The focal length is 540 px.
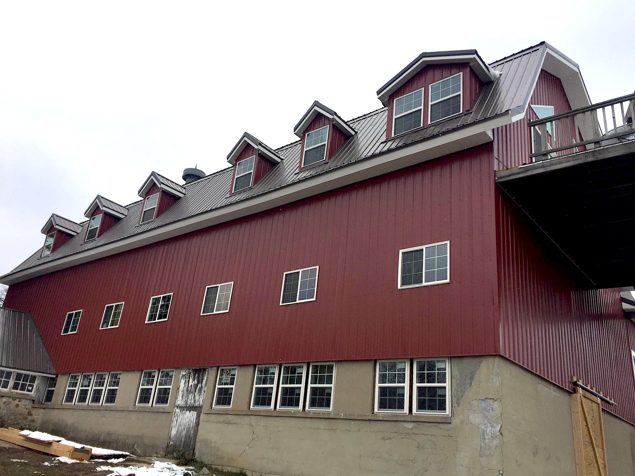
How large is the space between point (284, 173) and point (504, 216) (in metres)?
8.60

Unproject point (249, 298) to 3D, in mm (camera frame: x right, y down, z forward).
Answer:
(-2241, 2006, 17781)

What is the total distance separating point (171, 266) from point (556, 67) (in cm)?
1580

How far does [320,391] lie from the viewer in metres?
14.6

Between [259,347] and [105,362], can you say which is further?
[105,362]

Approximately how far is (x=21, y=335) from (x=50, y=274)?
12.1 feet

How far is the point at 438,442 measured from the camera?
11.8 meters

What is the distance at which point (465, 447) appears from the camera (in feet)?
37.5

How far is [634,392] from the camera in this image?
72.2ft

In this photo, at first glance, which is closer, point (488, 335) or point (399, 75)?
point (488, 335)

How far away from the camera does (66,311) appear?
2572 cm

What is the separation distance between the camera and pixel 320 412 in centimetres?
1420

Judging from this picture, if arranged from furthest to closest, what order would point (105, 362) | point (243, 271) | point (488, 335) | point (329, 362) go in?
point (105, 362) → point (243, 271) → point (329, 362) → point (488, 335)

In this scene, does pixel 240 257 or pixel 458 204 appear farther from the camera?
pixel 240 257

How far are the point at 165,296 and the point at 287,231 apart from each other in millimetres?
6538

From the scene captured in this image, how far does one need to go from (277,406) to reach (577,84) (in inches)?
578

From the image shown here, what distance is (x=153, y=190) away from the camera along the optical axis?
25266mm

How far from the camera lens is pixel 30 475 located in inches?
550

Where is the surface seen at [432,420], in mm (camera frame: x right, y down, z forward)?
(2580, 4112, 12070)

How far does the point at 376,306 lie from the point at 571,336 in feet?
22.3

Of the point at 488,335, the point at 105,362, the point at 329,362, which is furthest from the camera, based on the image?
the point at 105,362

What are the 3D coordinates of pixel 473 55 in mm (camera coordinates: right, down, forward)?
(4360, -5097, 15039)

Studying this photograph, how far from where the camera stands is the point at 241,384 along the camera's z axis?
16672 millimetres
